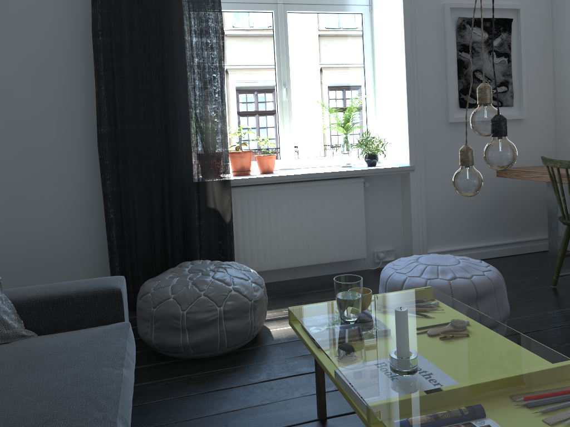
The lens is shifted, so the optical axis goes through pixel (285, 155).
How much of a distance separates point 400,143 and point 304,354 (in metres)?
1.91

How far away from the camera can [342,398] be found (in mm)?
1914

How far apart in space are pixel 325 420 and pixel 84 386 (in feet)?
2.91

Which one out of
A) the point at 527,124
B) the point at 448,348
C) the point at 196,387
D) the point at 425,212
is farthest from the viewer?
the point at 448,348

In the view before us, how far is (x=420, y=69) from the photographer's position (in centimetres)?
364

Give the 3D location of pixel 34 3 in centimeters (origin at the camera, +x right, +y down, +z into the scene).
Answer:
(-151, -92, 295)

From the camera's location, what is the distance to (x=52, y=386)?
1.33 m

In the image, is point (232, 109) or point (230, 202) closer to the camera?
point (230, 202)

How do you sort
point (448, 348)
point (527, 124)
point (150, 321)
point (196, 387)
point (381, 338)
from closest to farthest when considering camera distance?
point (196, 387) < point (150, 321) < point (527, 124) < point (448, 348) < point (381, 338)

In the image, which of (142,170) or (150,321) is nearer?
(150,321)

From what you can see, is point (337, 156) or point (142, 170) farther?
point (337, 156)

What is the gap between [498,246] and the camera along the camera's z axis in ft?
12.6

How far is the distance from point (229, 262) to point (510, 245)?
242 centimetres

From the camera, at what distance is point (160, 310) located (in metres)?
2.29

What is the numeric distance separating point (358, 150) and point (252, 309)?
6.53 feet

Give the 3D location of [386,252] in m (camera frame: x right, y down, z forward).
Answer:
(0.76, 0.74, 3.70)

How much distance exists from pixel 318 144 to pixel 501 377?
234cm

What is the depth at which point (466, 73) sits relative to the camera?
3737 millimetres

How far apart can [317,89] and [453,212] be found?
142 centimetres

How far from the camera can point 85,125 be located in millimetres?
3038

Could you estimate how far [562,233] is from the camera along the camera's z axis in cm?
397

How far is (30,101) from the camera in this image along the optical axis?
116 inches

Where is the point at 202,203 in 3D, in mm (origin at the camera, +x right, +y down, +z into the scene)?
(-523, 307, 3124)
